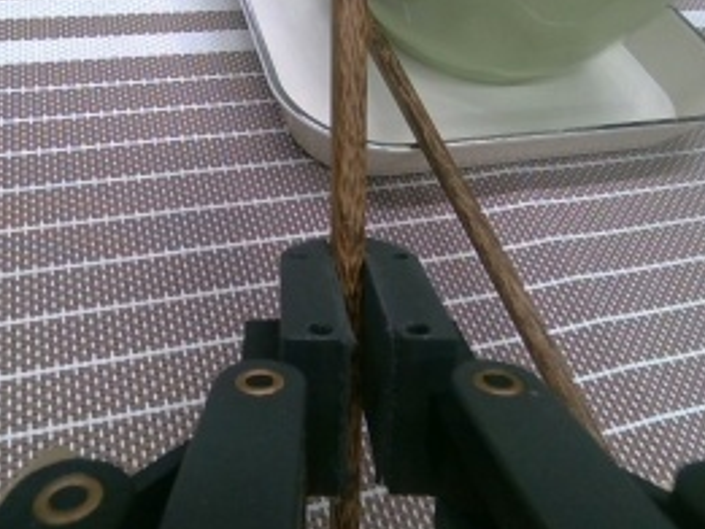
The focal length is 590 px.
Work out how far the white tray located at (306, 82) is from the camera's viewpoint. Measure in centimeters. Roughly is fine. Around 18 cm
Nearer to camera: the green bowl located at (546, 1), or the chopstick located at (349, 136)? The chopstick
i need the depth for point (422, 273)
Measure in centimeters. Roughly is fine. Around 10 cm
Pick the farther one: point (420, 52) or point (193, 406). Point (420, 52)
Give an estimate of the distance between the green bowl located at (546, 1) and the chopstick located at (349, 136). Measure in centimeters. Roughly is fine. Around 9 cm
